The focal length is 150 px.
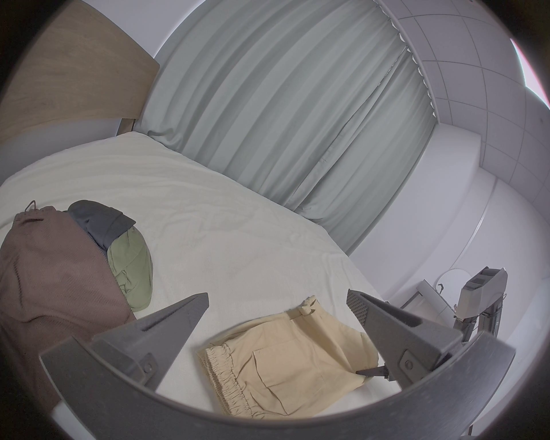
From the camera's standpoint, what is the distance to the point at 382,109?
105.2 cm

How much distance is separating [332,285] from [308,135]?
110.4cm

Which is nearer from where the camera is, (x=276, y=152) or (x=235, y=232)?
(x=235, y=232)

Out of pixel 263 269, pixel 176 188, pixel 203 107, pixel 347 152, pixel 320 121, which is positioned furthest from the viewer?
pixel 347 152

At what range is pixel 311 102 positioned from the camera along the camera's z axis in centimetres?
94.4

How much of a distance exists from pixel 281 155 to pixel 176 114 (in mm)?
822

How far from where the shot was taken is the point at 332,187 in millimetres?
1411

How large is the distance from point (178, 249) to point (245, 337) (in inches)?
9.86

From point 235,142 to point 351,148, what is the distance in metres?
1.054

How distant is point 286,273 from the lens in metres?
0.507

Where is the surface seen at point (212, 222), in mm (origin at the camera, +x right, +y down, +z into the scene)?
(-216, 7, 491)

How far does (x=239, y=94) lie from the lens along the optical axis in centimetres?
81.4

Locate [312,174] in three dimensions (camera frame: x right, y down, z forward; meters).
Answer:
(0.333, -0.414, 1.270)

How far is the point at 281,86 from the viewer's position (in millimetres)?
850

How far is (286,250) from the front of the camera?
26.15 inches

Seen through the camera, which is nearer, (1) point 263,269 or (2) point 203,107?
(1) point 263,269

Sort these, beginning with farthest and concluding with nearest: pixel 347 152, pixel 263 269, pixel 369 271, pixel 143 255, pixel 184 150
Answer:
1. pixel 369 271
2. pixel 347 152
3. pixel 184 150
4. pixel 263 269
5. pixel 143 255

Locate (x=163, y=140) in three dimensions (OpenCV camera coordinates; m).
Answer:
(-0.759, -0.549, 0.790)

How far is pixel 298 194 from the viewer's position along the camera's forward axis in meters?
1.361

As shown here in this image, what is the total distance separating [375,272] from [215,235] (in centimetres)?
209.9

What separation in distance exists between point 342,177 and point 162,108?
5.212ft

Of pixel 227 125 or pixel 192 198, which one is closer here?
pixel 192 198

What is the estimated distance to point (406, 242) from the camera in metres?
1.519
